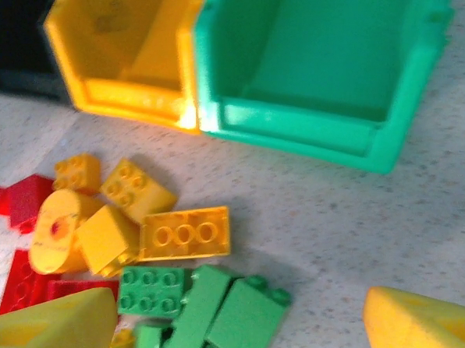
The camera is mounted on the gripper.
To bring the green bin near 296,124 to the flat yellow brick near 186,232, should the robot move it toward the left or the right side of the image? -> Left
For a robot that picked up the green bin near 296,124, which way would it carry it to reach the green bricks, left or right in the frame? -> Left
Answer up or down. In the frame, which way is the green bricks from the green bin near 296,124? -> Down
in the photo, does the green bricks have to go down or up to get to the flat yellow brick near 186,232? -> Up
